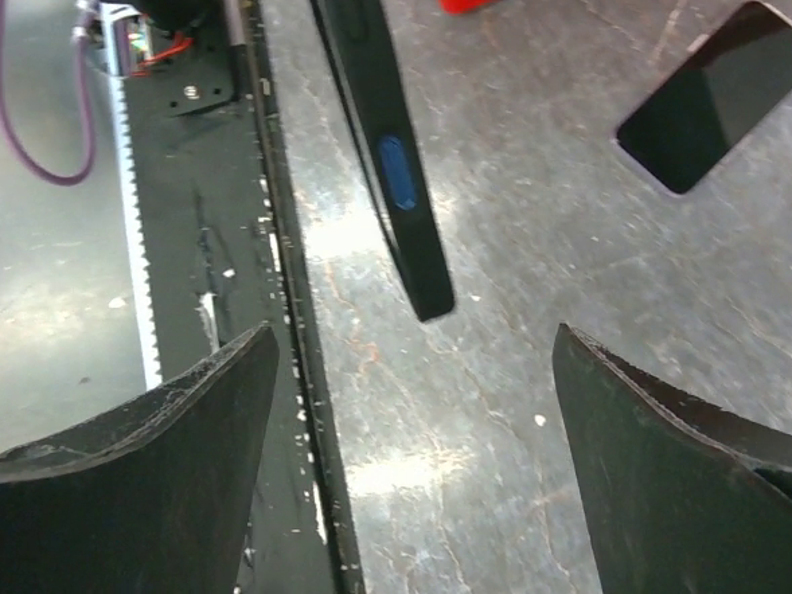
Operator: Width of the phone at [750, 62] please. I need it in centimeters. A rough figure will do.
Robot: 7 cm
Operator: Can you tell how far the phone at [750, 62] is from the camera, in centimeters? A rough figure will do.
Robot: 41 cm, roughly.
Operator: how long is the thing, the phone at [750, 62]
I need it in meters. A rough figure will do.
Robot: 0.15 m.
